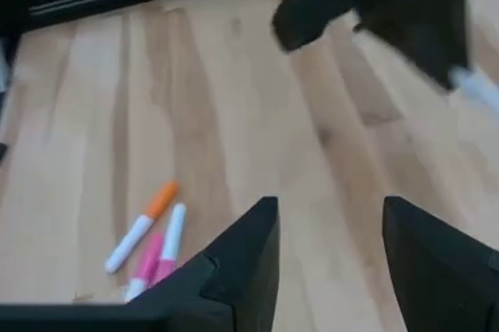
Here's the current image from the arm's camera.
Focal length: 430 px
Q: Advance the TCP 43 cm along its approach direction: would it remain short of the white-tipped marker at (483, 93)? (Y/N)
A: N
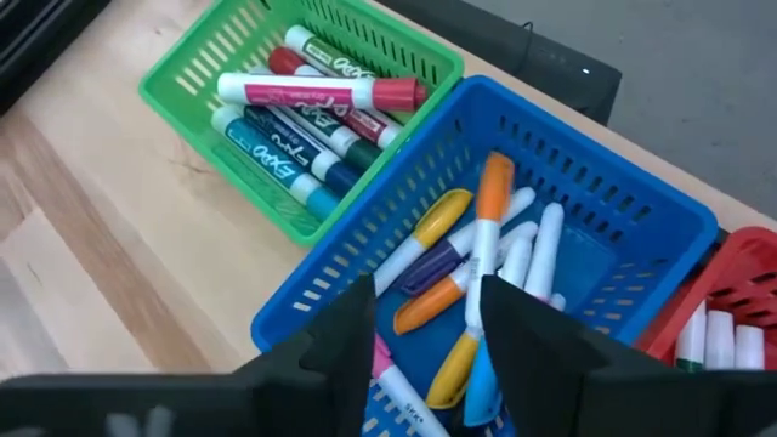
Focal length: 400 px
Q: Advance the TCP 20 cm along its approach direction: would it remain short of the green bin at (291, 109)? (Y/N)
A: N
